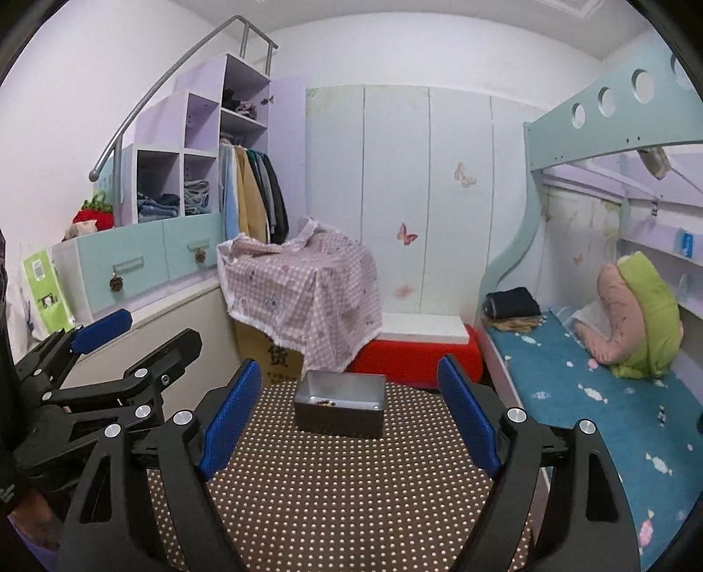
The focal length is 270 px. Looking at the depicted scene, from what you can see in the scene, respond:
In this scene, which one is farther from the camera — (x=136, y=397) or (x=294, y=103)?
(x=294, y=103)

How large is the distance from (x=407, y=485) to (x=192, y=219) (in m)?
1.155

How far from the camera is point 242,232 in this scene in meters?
1.211

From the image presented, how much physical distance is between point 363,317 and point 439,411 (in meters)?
0.999

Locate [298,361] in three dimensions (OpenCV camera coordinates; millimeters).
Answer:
(-206, 292, 1129)

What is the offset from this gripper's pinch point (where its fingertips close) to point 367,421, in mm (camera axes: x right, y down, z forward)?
(31, 160, 256)

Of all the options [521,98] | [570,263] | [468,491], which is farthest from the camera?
[570,263]

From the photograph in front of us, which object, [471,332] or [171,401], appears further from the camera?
[471,332]

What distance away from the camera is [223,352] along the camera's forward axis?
1111 millimetres

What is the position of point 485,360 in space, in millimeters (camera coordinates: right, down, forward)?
(778, 374, 1349)

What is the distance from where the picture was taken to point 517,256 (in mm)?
1435

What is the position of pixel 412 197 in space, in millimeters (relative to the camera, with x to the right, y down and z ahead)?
(391, -569, 1516)

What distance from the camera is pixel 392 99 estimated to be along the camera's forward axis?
4.397ft

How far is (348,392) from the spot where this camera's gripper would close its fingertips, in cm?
38.5

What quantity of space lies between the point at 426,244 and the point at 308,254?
74.0cm

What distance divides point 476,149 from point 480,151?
2.7cm

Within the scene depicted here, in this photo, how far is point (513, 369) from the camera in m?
0.995

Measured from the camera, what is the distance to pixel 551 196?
127.7 centimetres

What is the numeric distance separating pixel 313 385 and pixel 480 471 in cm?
33.3

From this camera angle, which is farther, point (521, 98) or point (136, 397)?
point (521, 98)

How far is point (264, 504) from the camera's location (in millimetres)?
270

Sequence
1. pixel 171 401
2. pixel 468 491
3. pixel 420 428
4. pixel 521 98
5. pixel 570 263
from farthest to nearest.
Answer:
1. pixel 570 263
2. pixel 521 98
3. pixel 171 401
4. pixel 420 428
5. pixel 468 491

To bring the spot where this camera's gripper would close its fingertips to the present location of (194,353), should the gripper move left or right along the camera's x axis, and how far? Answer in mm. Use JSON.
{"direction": "left", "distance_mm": 88}

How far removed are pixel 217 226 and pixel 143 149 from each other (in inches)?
21.13

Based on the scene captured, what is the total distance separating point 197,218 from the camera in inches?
39.83

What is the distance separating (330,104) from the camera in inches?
55.99

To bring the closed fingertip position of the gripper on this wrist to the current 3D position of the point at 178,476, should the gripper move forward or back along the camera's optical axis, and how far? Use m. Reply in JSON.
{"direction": "back", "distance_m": 0.081}
